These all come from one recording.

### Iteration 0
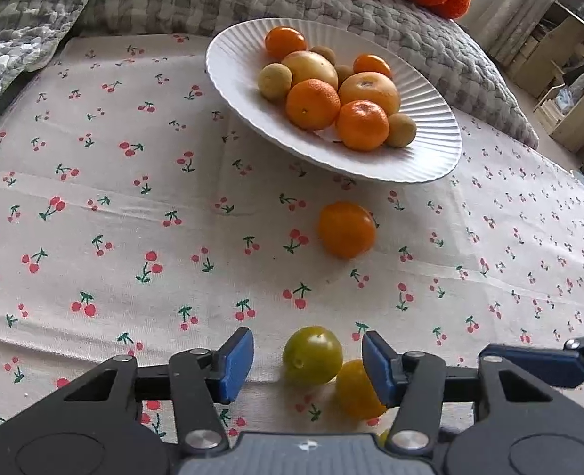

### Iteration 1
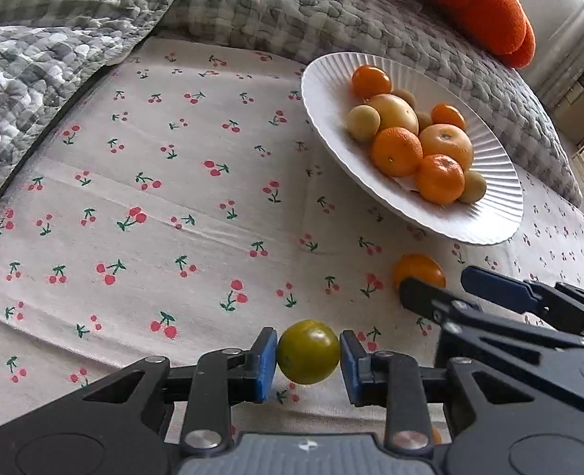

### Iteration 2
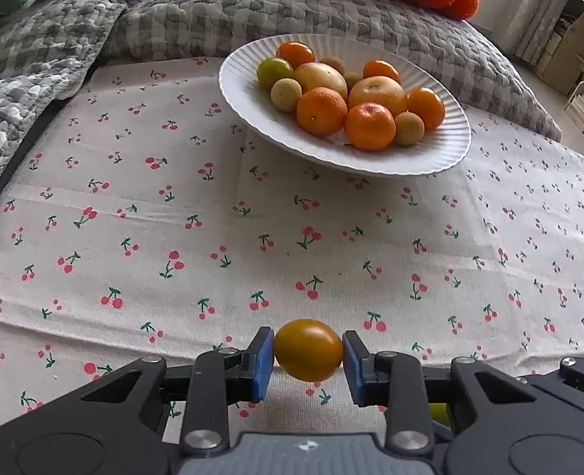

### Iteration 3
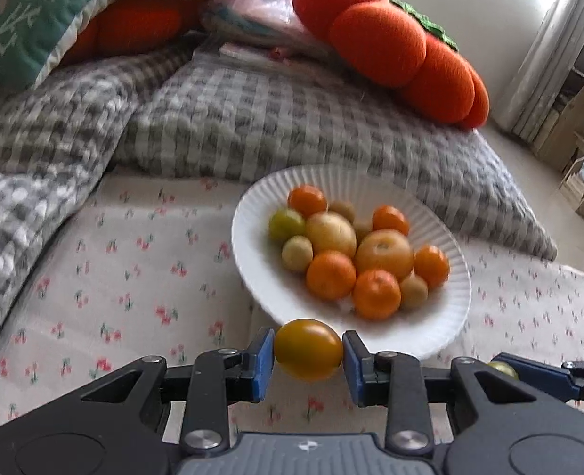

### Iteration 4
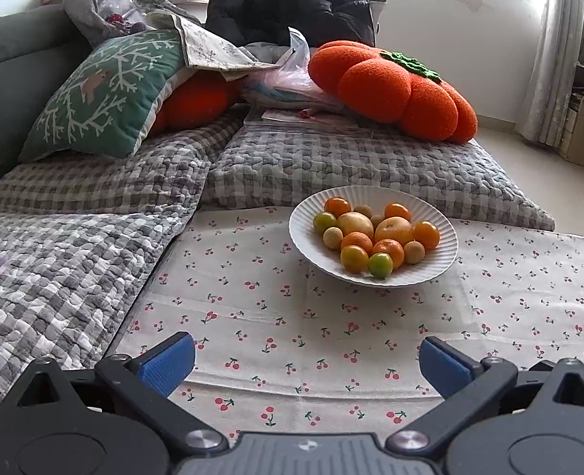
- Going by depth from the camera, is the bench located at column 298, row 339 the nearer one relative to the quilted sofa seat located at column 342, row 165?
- Yes.
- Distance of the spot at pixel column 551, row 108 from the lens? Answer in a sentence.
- Looking through the camera, the spot at pixel column 551, row 108 is about 1.778 meters away.
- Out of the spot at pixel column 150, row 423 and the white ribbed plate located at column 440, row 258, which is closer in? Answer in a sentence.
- Comparing the spot at pixel column 150, row 423 and the white ribbed plate located at column 440, row 258, the smaller distance from the camera belongs to the spot at pixel column 150, row 423.
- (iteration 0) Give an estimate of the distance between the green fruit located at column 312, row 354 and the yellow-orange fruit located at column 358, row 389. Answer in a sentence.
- As the crow flies, the green fruit located at column 312, row 354 to the yellow-orange fruit located at column 358, row 389 is 0.029 meters.
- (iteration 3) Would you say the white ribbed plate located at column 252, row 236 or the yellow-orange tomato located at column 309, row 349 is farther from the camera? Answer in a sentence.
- Comparing the white ribbed plate located at column 252, row 236 with the yellow-orange tomato located at column 309, row 349, the object at greater depth is the white ribbed plate.
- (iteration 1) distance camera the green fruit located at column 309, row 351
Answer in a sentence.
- The depth of the green fruit located at column 309, row 351 is 0.137 meters.
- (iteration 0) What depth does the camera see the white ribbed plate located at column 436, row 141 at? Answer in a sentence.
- The depth of the white ribbed plate located at column 436, row 141 is 0.259 meters.
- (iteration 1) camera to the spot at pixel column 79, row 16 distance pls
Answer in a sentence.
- The spot at pixel column 79, row 16 is at a depth of 0.229 meters.
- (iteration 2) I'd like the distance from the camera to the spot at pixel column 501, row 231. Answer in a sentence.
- The spot at pixel column 501, row 231 lies at roughly 0.257 meters from the camera.
